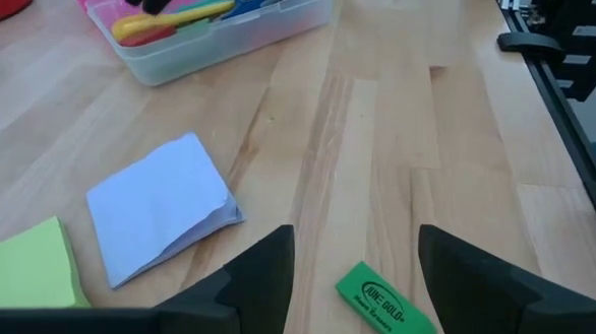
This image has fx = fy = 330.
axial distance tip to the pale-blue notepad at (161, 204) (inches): 3
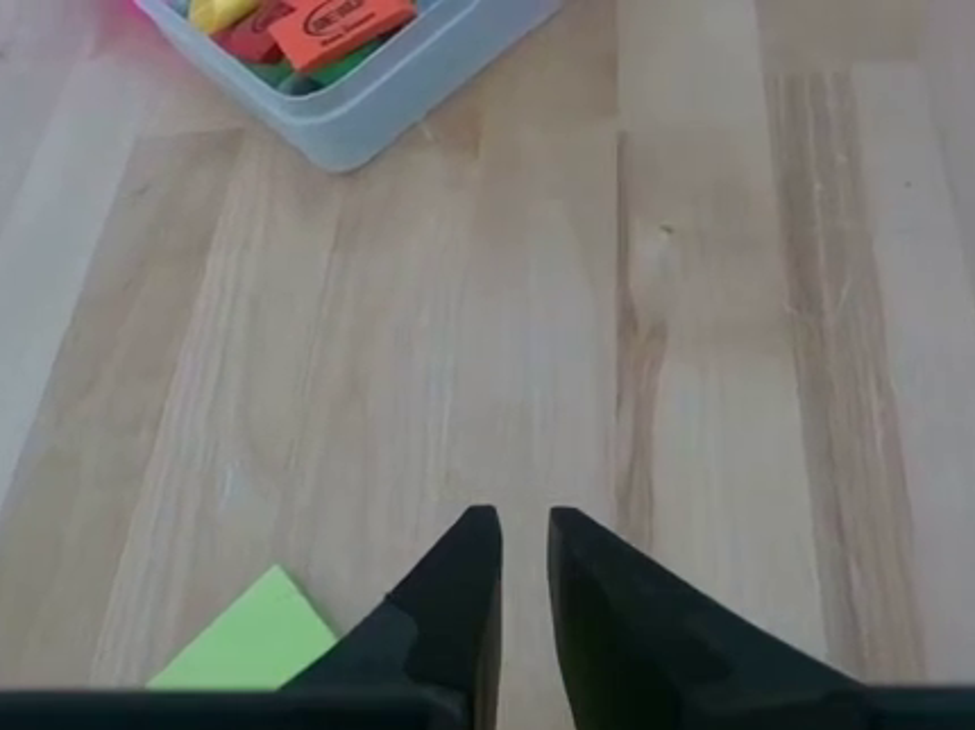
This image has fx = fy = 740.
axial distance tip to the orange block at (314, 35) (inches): 7
